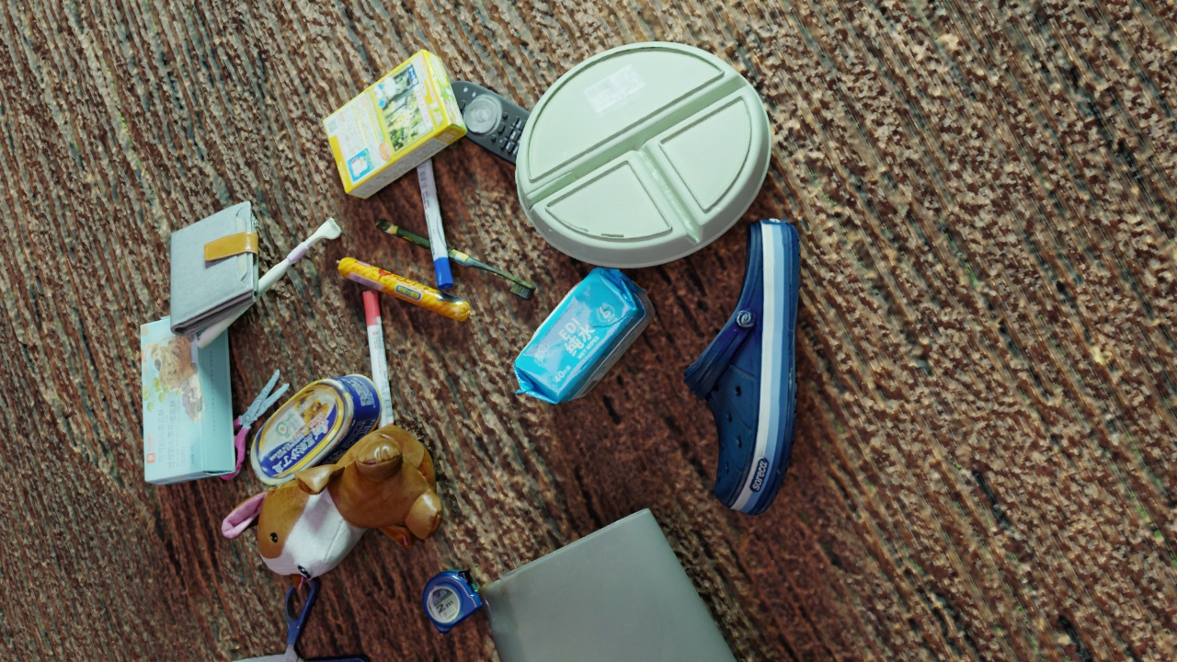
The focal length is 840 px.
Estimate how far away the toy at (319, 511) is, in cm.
80.8
